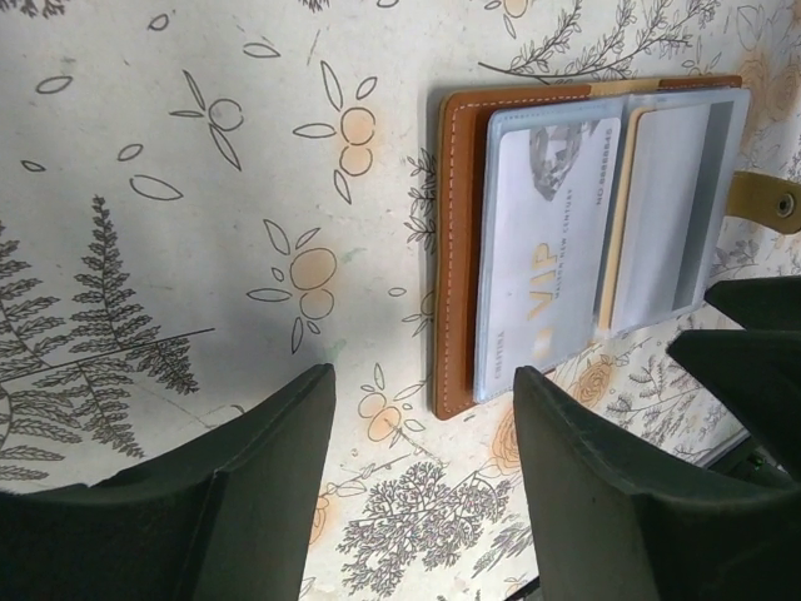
How far forward along the gripper's pointing direction does the card holder at (770, 200) sit relative to the gripper's fingertips? Tell me briefly.

Estimated 9.6 cm.

Right or left: which way to slide the gripper toward the card holder at (770, 200)? Tell me briefly.

Right!

